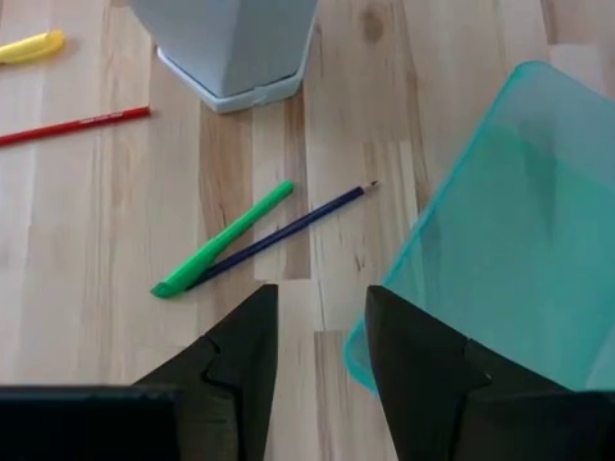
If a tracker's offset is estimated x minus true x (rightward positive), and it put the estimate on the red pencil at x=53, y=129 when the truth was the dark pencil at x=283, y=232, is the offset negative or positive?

negative

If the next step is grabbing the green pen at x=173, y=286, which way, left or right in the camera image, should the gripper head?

left

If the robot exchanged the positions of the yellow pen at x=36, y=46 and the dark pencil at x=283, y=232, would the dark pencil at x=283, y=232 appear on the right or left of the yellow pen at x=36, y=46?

left

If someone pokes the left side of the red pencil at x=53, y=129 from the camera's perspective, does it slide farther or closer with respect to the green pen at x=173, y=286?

closer

